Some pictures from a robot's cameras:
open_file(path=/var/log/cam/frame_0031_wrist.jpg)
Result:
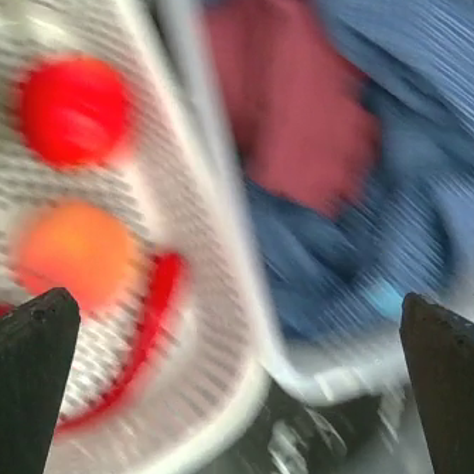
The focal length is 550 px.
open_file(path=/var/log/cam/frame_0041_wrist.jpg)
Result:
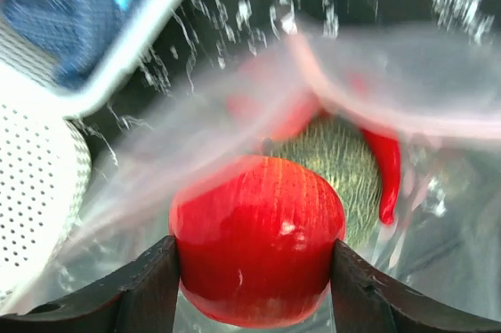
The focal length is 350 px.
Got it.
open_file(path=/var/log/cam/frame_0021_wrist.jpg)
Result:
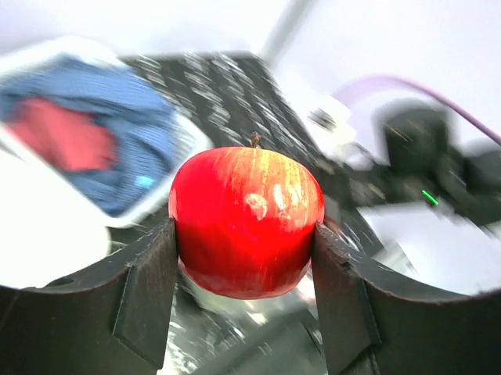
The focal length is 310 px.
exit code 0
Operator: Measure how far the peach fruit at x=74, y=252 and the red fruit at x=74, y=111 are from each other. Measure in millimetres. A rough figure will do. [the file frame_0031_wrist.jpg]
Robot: Straight line: 90 millimeters.
